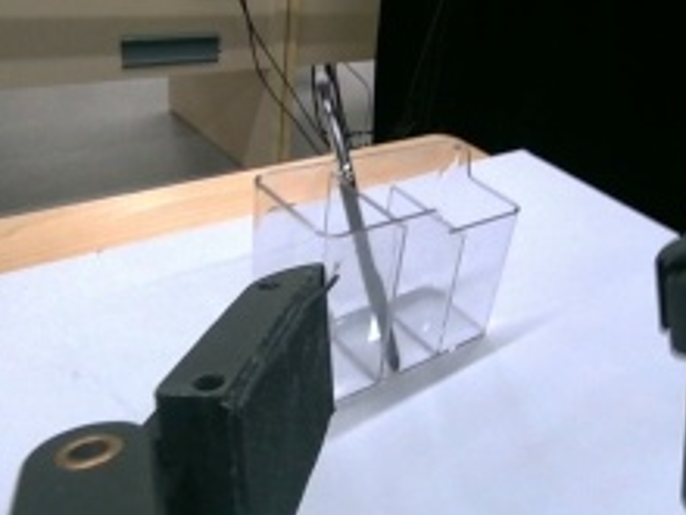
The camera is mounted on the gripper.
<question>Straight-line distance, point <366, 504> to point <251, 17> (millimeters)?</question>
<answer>Looks like 1473 millimeters.</answer>
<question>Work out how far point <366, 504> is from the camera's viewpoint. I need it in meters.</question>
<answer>Looks like 0.290 meters.</answer>
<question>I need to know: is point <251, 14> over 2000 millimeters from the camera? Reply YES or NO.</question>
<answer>NO</answer>
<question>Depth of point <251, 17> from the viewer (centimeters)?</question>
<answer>Roughly 159.7 centimeters.</answer>
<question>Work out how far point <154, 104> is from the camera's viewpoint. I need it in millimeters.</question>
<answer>It's about 2203 millimeters away.</answer>
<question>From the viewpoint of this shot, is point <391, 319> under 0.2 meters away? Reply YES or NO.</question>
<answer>NO</answer>
